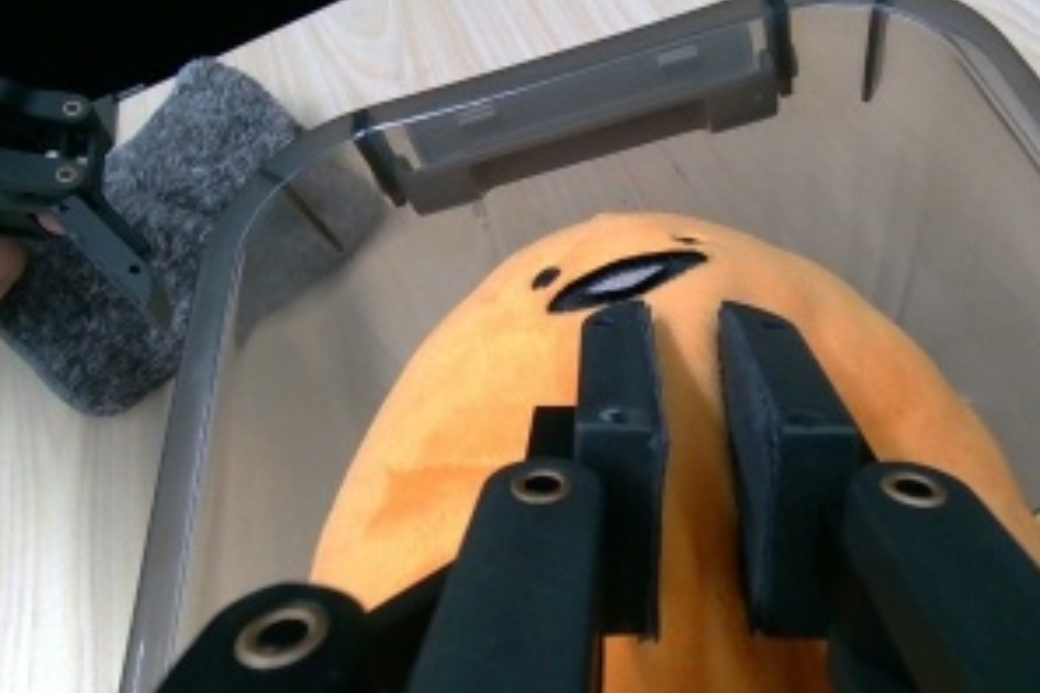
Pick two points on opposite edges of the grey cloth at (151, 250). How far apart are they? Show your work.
Physical size ~ 14.1 cm
Edges: (47, 375), (275, 105)
Size in pixels = sqrt((275 - 47)**2 + (375 - 105)**2) = 353 px
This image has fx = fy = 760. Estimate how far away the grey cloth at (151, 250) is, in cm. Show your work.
Distance from the camera = focal length * physical size / size in pixels = 760 * 14.1 / 353 = 30.4 cm
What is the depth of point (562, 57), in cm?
17.0
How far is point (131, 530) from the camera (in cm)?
27.9
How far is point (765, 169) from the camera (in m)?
0.195
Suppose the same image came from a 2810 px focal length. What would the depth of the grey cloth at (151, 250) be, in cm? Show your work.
Distance from the camera = focal length * physical size / size in pixels = 2810 * 14.1 / 353 = 112.2 cm
